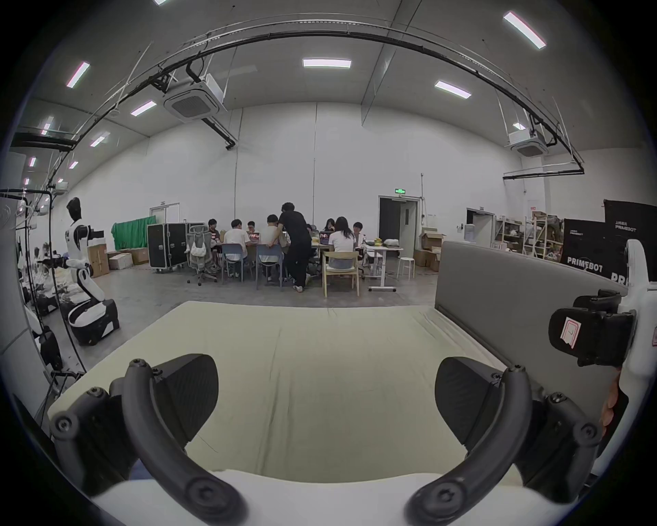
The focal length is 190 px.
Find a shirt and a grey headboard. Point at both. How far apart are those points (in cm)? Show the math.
Shirt: at (293, 220), depth ≈ 292.8 cm
Grey headboard: at (480, 282), depth ≈ 86.3 cm
Difference in the image plane ≈ 159.5 cm
Depth difference = 292.8 − 86.3 = 206.5 cm
Distance = √(difference in the image plane² + depth difference²) = √(159.5² + 206.5²) = 260.9 cm
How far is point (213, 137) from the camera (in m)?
5.037
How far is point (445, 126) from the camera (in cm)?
535.8
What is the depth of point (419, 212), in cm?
599.0
